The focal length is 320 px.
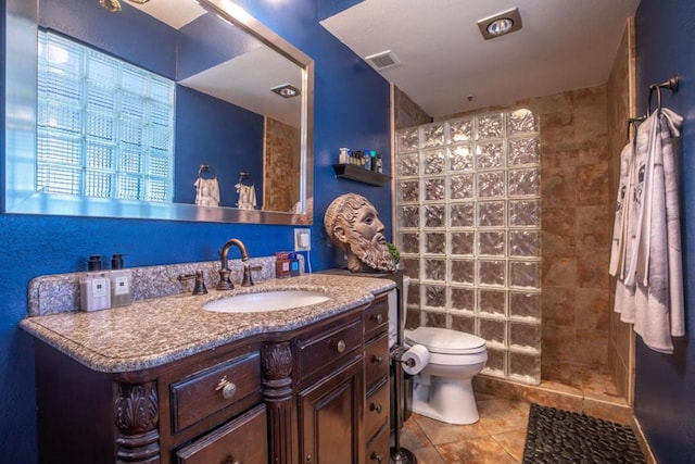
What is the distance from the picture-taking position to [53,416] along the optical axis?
0.76 metres

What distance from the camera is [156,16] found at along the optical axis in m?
1.10

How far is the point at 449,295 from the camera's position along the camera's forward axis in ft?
7.52

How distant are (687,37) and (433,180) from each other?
1.42m

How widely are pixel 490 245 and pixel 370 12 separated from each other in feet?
5.13

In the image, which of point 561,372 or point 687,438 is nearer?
point 687,438

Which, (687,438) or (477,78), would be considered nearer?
(687,438)

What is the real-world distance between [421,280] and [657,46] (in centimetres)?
171

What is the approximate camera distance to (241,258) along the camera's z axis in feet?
4.36

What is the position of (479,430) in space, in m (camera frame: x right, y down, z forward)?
(0.74, 1.11, 1.81)

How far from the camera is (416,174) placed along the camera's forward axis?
2.46 m

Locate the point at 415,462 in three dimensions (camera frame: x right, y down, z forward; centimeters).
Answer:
(32, 110, 155)

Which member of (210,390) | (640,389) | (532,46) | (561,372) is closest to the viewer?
(210,390)

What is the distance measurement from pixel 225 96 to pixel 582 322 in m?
2.97

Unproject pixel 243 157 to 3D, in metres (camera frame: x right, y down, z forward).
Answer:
(-0.44, -0.32, 1.38)

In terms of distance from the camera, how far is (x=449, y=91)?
2725mm

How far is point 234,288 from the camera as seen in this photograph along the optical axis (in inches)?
47.8

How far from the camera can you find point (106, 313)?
0.83 m

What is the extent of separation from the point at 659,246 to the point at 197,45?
70.7 inches

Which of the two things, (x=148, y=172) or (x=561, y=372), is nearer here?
(x=148, y=172)

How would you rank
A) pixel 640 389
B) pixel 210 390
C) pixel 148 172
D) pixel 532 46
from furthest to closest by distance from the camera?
pixel 532 46 → pixel 640 389 → pixel 148 172 → pixel 210 390

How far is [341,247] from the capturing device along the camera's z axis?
1.77 m

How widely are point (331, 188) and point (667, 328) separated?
60.7 inches
